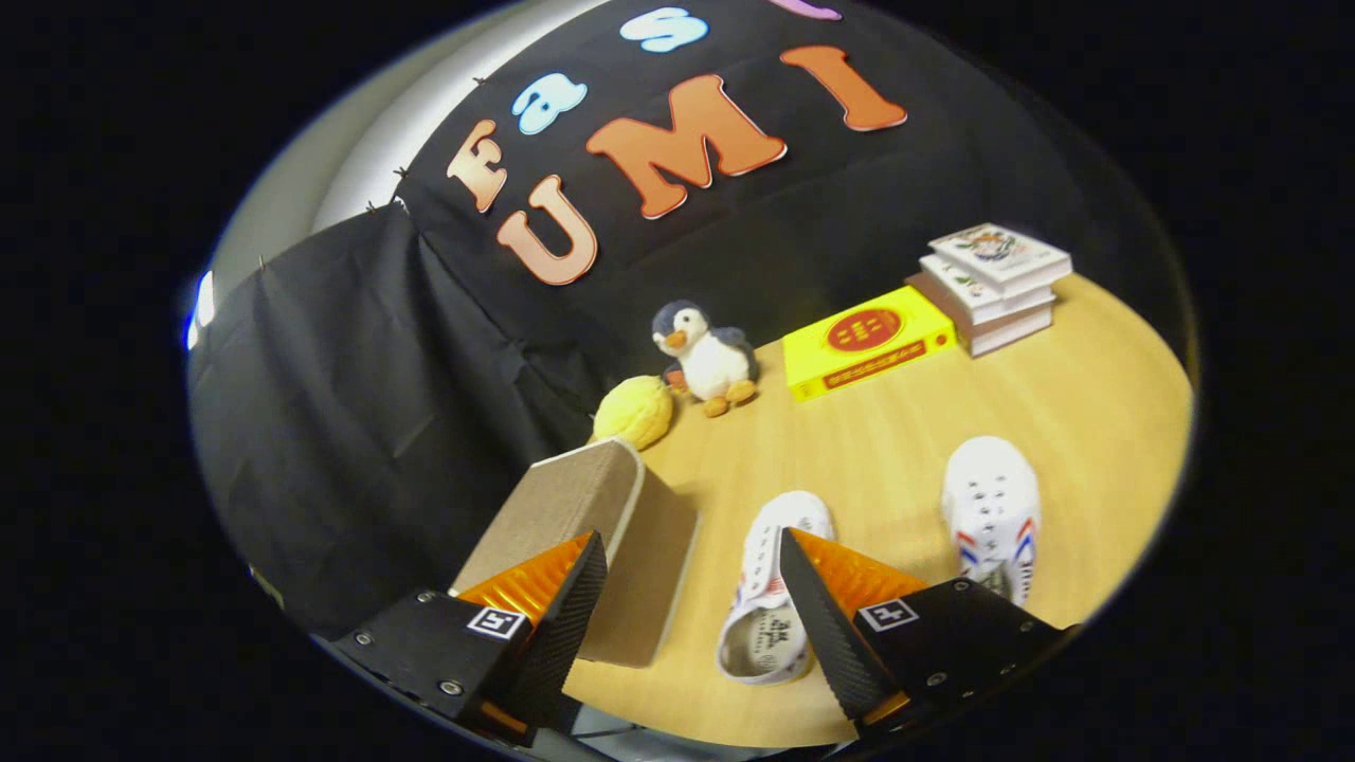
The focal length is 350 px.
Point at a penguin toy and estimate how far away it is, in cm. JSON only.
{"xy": [712, 350], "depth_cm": 58.3}
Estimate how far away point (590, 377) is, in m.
1.147
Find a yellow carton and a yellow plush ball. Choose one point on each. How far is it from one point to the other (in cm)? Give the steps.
Yellow carton: at (882, 334), depth ≈ 46.6 cm
Yellow plush ball: at (632, 416), depth ≈ 61.6 cm
Gap across the image ≈ 42.4 cm
Depth gap = 61.6 - 46.6 = 15.0 cm
Distance = √(gap across the image² + depth gap²) = √(42.4² + 15.0²) = 45.0 cm
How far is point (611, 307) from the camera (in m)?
0.915
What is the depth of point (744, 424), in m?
0.545
